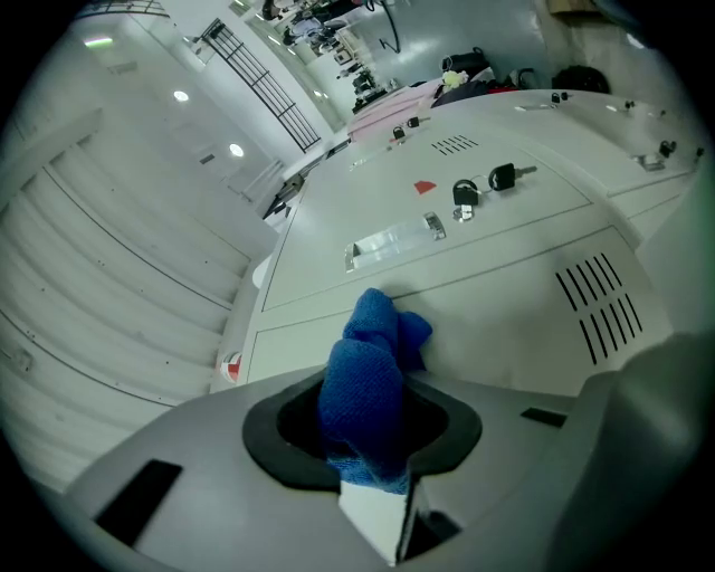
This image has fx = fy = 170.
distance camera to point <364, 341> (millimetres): 103
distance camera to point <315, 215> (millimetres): 299
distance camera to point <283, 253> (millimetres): 287
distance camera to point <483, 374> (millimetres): 79
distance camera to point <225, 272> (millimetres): 1098
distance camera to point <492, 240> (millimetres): 114
